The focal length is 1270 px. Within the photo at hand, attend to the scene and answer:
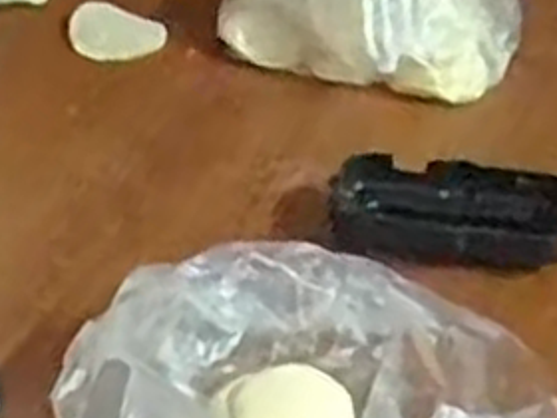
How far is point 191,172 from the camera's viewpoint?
0.641 m

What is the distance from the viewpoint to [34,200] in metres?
0.621

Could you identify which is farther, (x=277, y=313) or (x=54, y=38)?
(x=54, y=38)

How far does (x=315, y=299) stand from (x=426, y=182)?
10.6 cm

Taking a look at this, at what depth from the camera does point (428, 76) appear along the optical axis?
0.689 meters

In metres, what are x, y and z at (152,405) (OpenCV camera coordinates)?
(-0.045, 0.070, 0.454)

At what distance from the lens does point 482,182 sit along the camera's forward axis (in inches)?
23.63

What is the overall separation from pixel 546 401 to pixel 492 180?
12.9 centimetres

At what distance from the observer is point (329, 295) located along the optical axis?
52.3cm

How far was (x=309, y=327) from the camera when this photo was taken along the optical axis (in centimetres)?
52.0

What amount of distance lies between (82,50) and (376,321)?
0.295 metres

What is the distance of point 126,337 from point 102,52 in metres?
0.292

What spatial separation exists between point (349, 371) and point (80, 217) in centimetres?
16.5

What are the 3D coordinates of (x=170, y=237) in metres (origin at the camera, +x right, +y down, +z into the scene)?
(-0.051, 0.014, 0.597)

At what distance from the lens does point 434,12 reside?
0.706 metres

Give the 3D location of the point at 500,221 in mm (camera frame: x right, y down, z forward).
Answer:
(103, 6, 589)

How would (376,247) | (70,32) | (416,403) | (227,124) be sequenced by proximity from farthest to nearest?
(70,32), (227,124), (376,247), (416,403)

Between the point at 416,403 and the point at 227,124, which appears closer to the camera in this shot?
the point at 416,403

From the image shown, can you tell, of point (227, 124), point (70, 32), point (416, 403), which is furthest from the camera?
point (70, 32)

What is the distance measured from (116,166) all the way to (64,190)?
3.0cm

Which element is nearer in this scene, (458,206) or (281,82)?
(458,206)

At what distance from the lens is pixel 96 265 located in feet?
1.899

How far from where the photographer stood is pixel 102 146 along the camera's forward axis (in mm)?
656
